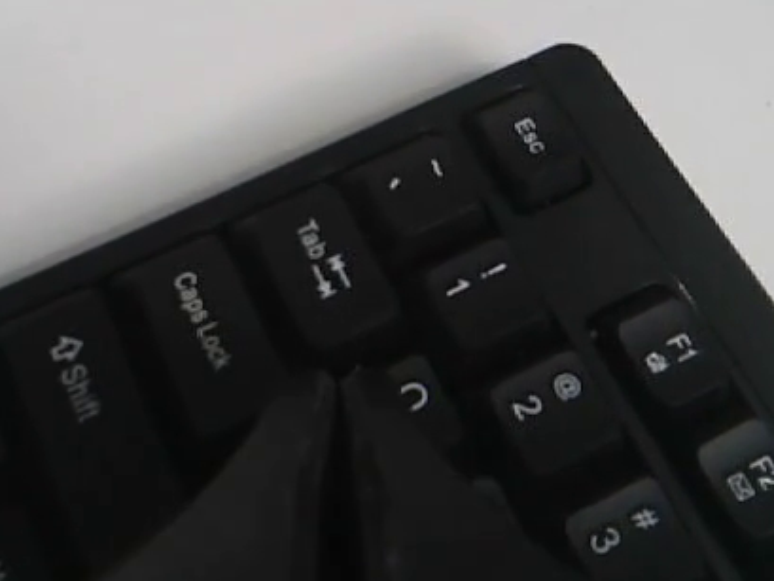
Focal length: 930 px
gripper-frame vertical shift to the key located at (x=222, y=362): Up by 10 millimeters.
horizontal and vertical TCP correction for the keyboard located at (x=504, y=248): Right by 25 millimeters; up by 22 millimeters.
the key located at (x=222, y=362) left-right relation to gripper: Left.
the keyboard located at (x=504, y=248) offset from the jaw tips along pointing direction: 26 millimeters.
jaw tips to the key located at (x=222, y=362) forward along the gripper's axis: 15 millimeters.
